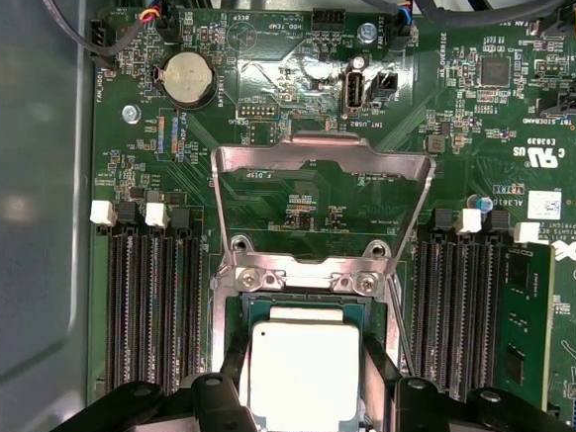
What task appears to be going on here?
The gripper seems to be placing a processor into its socket or taking it out.

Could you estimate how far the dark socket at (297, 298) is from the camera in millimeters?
approx. 159 mm

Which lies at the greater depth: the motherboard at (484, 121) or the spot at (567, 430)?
the motherboard at (484, 121)

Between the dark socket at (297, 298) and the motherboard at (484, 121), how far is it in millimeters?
approx. 105 mm

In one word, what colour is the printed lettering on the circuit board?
White

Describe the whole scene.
A black gripper reaches in from the bottom over a green circuit board inside a grey metal case. Its fingers are at a shiny processor by an open metal socket frame, with rows of dark memory slots on both sides. A round coin battery, small connectors and some cables are near the top.

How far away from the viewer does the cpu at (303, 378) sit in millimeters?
approx. 152 mm

